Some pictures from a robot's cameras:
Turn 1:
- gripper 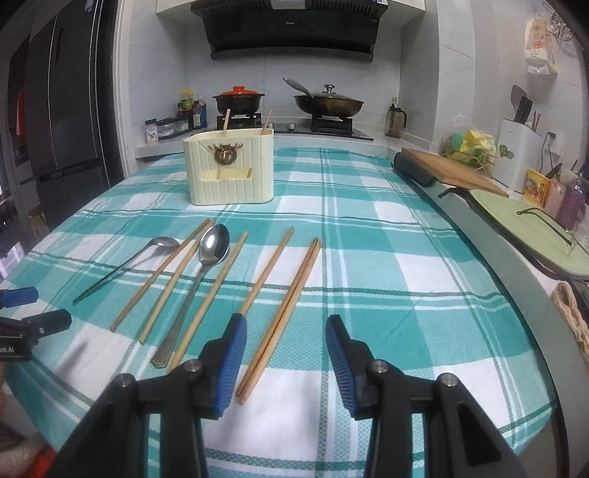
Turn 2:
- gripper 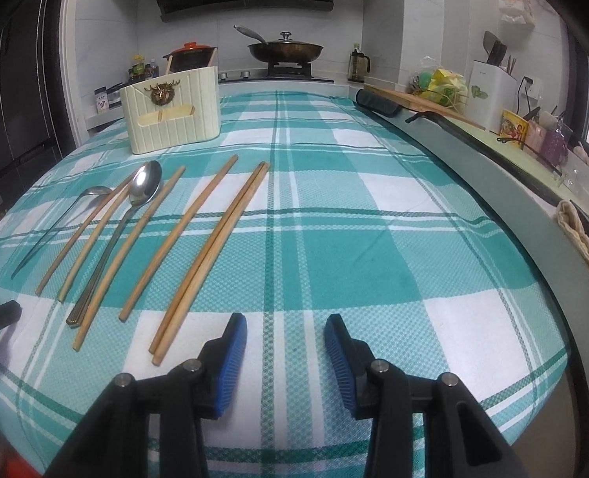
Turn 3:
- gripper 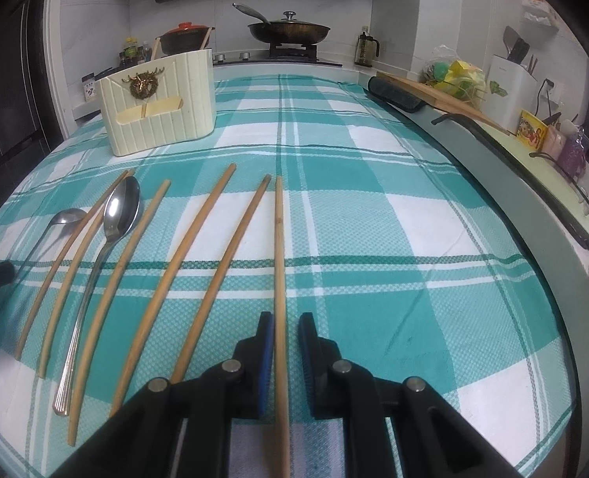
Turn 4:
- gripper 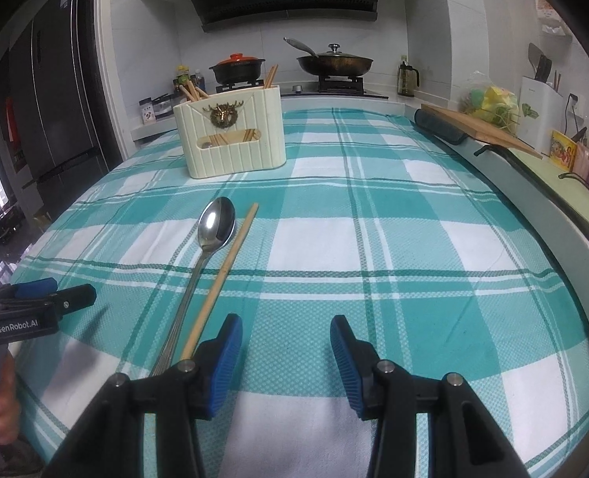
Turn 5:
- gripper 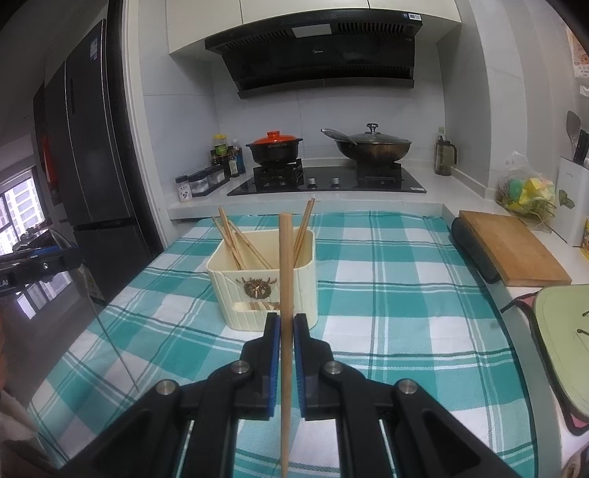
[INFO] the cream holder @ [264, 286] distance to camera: 12.7 inches
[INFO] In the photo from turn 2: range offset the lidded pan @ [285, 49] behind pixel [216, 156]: 16.8 inches
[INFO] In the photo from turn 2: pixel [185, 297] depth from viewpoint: 5.0 inches
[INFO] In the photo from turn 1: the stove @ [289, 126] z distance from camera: 35.5 inches
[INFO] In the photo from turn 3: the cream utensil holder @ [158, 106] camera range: 9.2 inches
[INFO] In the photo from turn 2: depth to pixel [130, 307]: 4.7 inches
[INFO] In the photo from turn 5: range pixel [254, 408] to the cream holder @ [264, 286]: 10.5 inches
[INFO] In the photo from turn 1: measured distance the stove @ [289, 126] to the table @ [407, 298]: 33.7 inches
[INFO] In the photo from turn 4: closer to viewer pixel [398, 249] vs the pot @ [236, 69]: pixel [398, 249]
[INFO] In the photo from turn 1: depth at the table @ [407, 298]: 9.3 inches
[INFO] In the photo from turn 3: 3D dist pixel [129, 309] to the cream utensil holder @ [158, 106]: 9.9 inches
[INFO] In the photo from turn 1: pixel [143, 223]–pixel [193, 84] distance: 49.4 inches
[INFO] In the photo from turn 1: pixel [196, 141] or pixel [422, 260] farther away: pixel [196, 141]
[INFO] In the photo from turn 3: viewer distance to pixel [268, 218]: 7.1 inches
